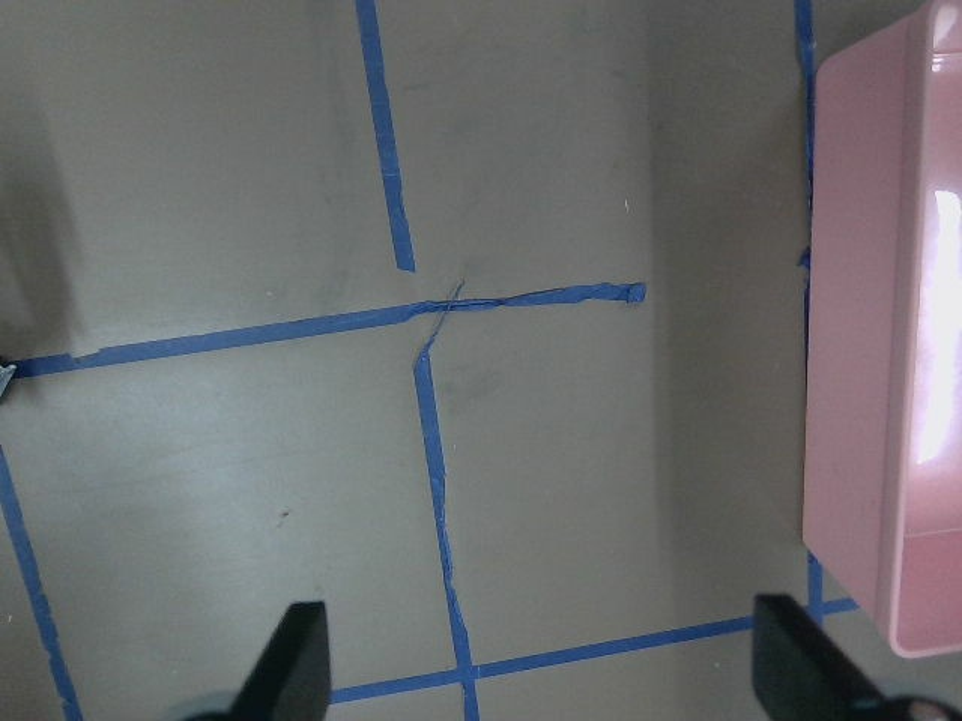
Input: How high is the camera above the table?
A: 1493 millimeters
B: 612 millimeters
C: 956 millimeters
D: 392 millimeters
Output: D
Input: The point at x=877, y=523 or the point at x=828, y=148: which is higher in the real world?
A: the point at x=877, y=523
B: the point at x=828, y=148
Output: A
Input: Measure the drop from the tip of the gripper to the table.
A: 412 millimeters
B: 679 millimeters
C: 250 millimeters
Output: C
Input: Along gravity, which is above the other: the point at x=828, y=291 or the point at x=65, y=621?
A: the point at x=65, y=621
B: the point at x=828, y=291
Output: B
